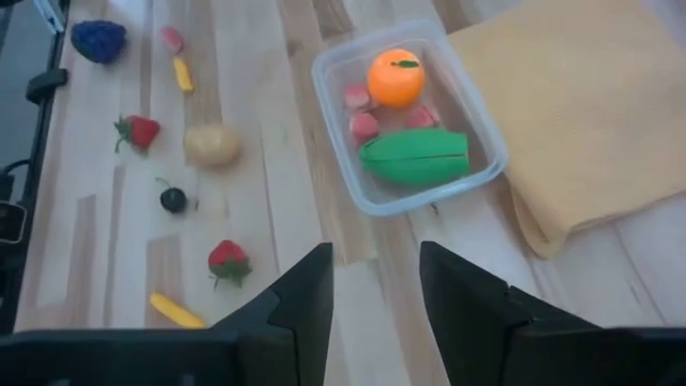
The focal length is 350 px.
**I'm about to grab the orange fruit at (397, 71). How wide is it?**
50 mm

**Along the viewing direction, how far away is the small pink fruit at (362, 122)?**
323 mm

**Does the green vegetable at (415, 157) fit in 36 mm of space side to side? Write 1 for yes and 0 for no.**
0

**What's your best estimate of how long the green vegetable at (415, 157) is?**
87 mm

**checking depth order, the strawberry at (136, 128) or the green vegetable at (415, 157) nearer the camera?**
the green vegetable

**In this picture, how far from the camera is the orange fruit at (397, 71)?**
308 mm

